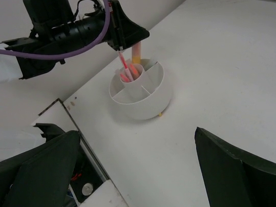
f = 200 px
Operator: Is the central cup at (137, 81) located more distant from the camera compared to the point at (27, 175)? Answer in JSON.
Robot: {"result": true}
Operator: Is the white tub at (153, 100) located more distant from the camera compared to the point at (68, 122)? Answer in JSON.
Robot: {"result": false}
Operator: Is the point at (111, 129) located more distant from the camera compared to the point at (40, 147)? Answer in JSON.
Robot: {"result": true}
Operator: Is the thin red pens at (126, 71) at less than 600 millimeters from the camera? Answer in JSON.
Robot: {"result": true}
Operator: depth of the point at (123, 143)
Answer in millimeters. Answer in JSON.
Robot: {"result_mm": 518}
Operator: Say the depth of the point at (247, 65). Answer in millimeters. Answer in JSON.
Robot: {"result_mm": 506}
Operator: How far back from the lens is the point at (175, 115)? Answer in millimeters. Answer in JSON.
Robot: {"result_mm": 504}
